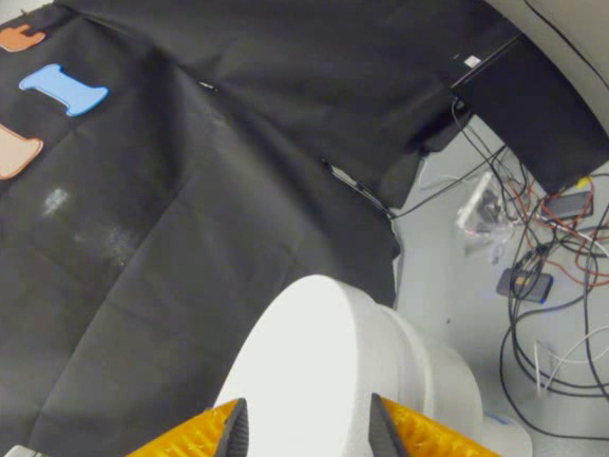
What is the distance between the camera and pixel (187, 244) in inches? The camera is 29.9 inches from pixel (187, 244).
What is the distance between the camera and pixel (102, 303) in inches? The camera is 23.2 inches from pixel (102, 303).
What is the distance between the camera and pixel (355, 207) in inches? The camera is 41.8 inches from pixel (355, 207).
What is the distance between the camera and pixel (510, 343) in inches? The camera is 18.8 inches from pixel (510, 343).
